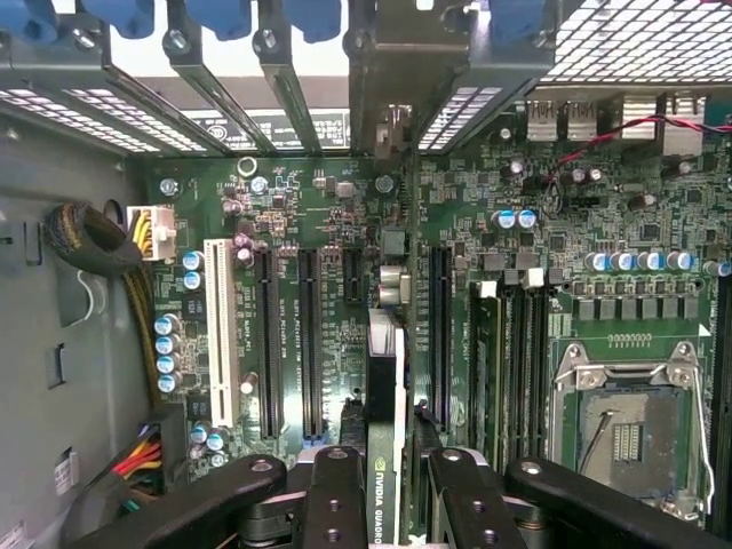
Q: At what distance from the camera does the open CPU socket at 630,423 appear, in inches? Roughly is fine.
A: 9 in
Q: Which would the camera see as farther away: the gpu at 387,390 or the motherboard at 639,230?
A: the motherboard
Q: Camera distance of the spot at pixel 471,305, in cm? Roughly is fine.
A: 22 cm
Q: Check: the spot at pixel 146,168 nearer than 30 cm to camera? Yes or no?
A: yes
